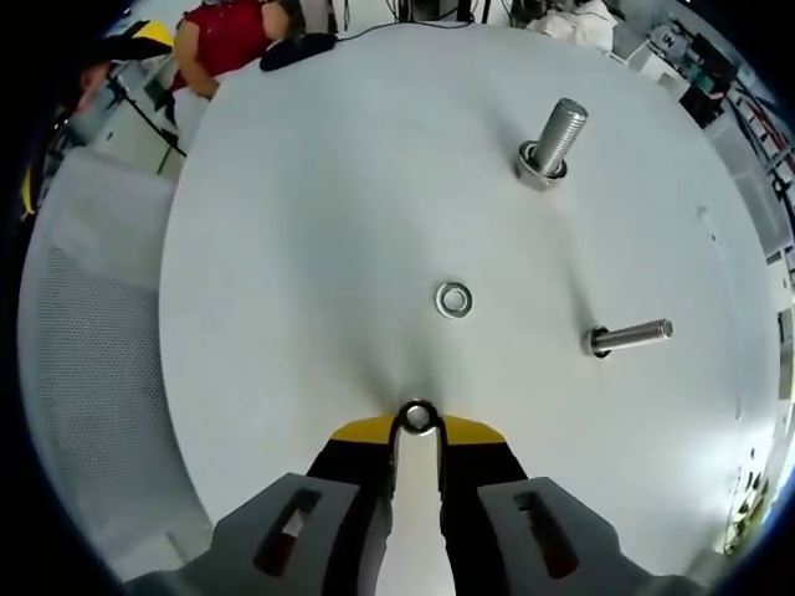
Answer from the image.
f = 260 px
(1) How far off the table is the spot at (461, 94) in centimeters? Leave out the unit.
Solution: 0.0
